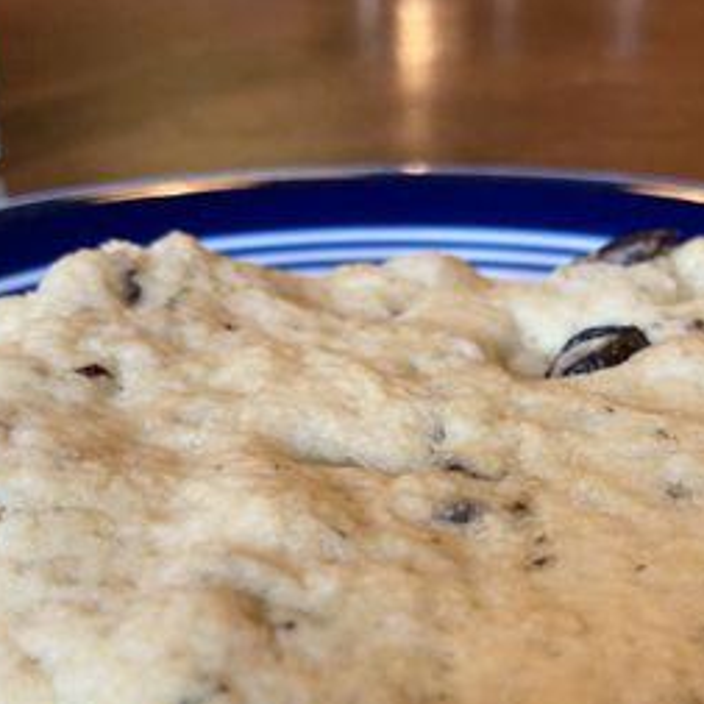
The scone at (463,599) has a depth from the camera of 18.4 cm.
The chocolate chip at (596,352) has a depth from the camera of 22.5 cm.
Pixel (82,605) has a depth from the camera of 18.3 cm.
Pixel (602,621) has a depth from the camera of 18.2 cm.
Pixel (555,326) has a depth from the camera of 23.4 cm.
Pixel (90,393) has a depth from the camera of 21.2 cm.
